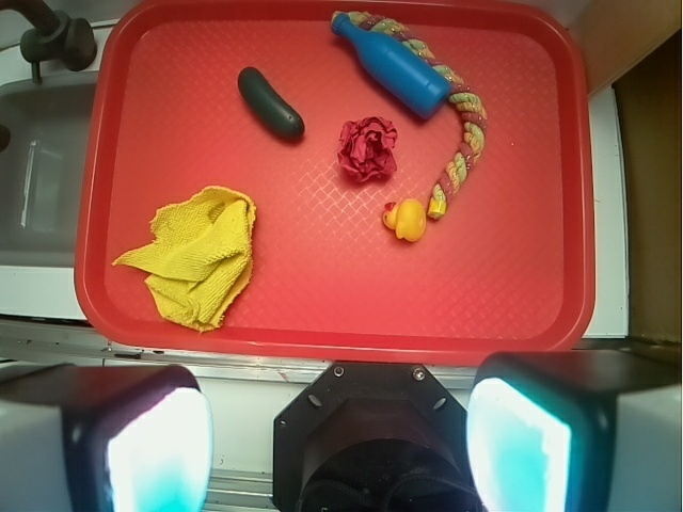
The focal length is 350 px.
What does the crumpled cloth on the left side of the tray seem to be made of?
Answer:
It seems to be made of a soft, textured fabric, like a cleaning cloth.
depth of the crumpled yellow cloth at (x=197, y=256)
Answer in a sentence.
Answer:
In this image, the depth of the crumpled yellow cloth at (x=197, y=256) is roughly 25.7 cm.
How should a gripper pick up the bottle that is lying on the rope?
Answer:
Grip it across its body and lift it straight up so the rope isn't dragged along.
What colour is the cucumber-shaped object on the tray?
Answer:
Dark green
What depth would a depth sensor at the camera report for the blue bottle at (x=395, y=63)? Answer in a sentence.
Answer:
The blue bottle at (x=395, y=63) appears at a camera distance of 26.2 cm.
